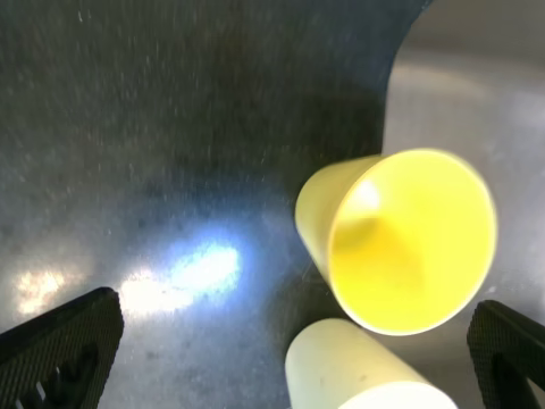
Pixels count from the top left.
camera depth of the spot at pixel (228, 92): 203 mm
the spot at pixel (24, 308) depth value: 189 mm
camera range to the spot at pixel (3, 41): 171 mm
camera-to-spot at pixel (87, 213) distance: 191 mm
depth to the spot at pixel (200, 284): 213 mm
